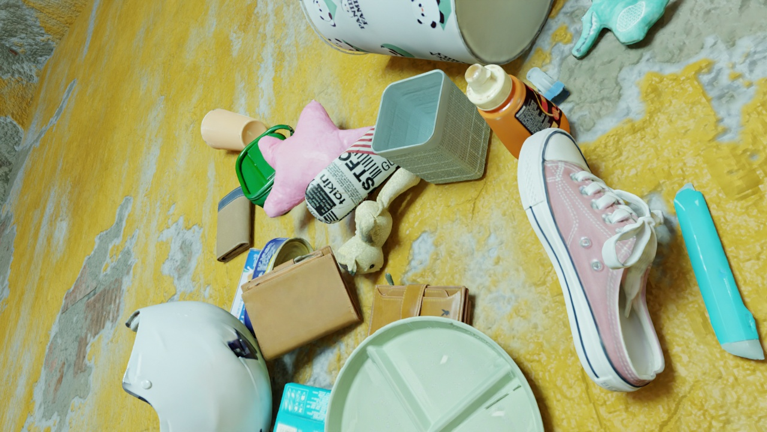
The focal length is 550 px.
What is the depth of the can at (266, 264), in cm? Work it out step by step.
Edges: (302, 238), (241, 320)
Actual span parallel to the image plane ≈ 14.3 cm
Span in pixels = sqrt((302 - 241)^2 + (320 - 238)^2) = 102 px
Depth = focal length * actual span / span in pixels = 550 * 14.3 / 102 = 77.1 cm
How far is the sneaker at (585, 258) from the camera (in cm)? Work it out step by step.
Edges: (550, 129), (644, 386)
Actual span parallel to the image plane ≈ 23.0 cm
Span in pixels = sqrt((644 - 550)^2 + (386 - 129)^2) = 274 px
Depth = focal length * actual span / span in pixels = 550 * 23.0 / 274 = 46.2 cm
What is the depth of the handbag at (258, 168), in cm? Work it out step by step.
Edges: (284, 124), (252, 203)
Actual span parallel to the image plane ≈ 13.8 cm
Span in pixels = sqrt((284 - 252)^2 + (203 - 124)^2) = 85 px
Depth = focal length * actual span / span in pixels = 550 * 13.8 / 85 = 89.3 cm
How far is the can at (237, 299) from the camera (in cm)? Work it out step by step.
Edges: (256, 248), (248, 328)
Actual span parallel to the image plane ≈ 12.0 cm
Span in pixels = sqrt((256 - 248)^2 + (328 - 248)^2) = 80 px
Depth = focal length * actual span / span in pixels = 550 * 12.0 / 80 = 82.5 cm
